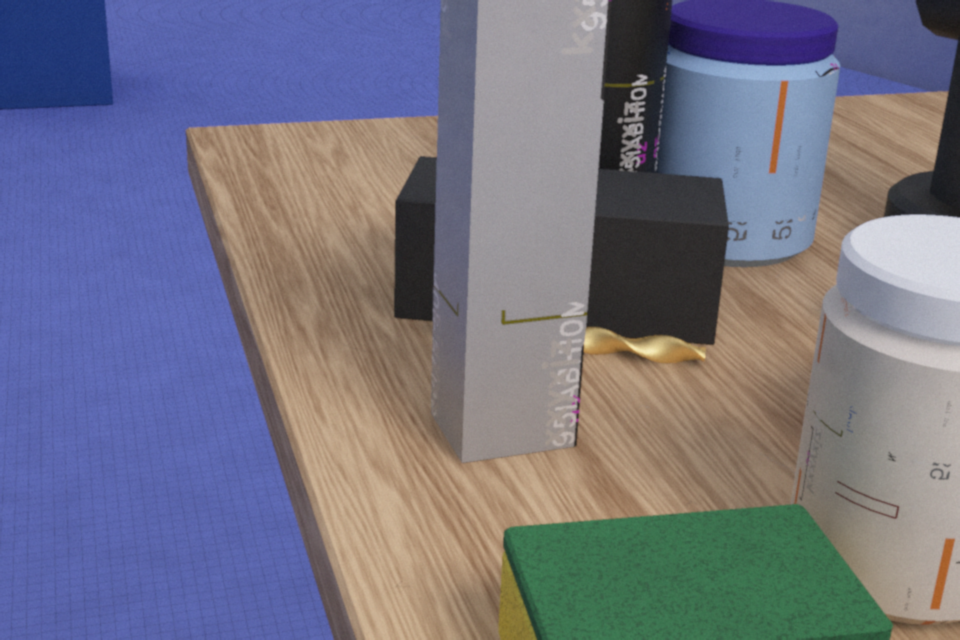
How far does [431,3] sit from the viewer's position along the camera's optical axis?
457.5cm

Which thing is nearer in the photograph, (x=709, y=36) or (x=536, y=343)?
(x=536, y=343)

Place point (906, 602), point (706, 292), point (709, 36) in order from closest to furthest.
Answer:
point (906, 602) < point (706, 292) < point (709, 36)

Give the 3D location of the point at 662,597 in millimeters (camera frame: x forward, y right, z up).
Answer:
(324, 45, -68)

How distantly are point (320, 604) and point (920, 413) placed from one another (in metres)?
1.218

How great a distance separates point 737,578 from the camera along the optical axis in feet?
1.090

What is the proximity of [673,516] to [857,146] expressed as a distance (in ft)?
1.659

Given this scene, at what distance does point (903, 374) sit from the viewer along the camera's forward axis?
34.2 cm

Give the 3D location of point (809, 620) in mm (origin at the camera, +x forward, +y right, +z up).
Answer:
(318, 80, -73)

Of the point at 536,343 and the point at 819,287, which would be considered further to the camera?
the point at 819,287

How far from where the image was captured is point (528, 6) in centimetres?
38.6

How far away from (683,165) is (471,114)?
22.7 cm

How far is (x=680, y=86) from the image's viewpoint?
59.2 centimetres

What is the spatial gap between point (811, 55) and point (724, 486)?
231 mm

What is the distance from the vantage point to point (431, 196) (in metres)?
0.533

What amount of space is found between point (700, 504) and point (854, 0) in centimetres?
370.6

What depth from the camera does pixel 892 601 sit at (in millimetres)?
367

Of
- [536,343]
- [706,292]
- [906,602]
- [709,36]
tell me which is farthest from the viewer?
[709,36]

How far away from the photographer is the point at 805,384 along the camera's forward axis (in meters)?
0.510

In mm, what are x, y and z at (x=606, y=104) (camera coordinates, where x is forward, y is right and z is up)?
(574, 55, 94)

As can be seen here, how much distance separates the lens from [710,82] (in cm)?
58.1

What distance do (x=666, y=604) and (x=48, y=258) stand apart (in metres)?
2.219

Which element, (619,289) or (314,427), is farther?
(619,289)
